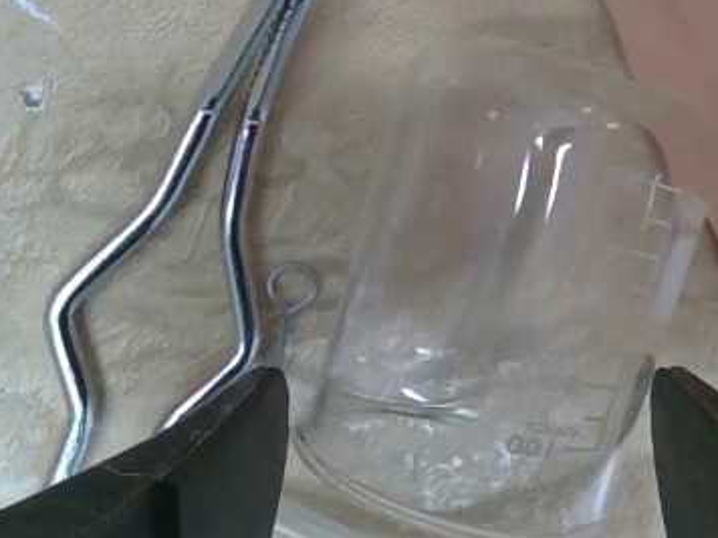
Distance to the surface at (535, 401) exceeds distance to the surface at (85, 524) by how much? Report lengths in centimetres. No need to be exact. Spell it out. Ten centimetres.
I want to know how far the surface at (668, 51) is from the surface at (77, 202). Report lengths in centimetres. No need to be exact. Spell it out. Twelve centimetres.
Is the surface at (404, 448) more remote from the camera than the surface at (77, 202)? Yes.
What depth would a depth sensor at the camera report for the surface at (555, 436)? Report lengths in centimetres. No need to be exact. Spell it out. Nineteen centimetres.
What is the Euclidean distance between the surface at (555, 436) and the surface at (85, 524)? Report lengths in centimetres. No need to be exact. Spell it out. Thirteen centimetres.
Not the pixel distance, the real one: how far is the surface at (404, 448) from the surface at (634, 186)? Report lengths in centimetres. No need to be exact. Spell it out. Seven centimetres.
Compute the depth of the surface at (668, 51) in camera coordinates. Report lengths in centimetres. No need to be exact. Spell it out. Seventeen centimetres.
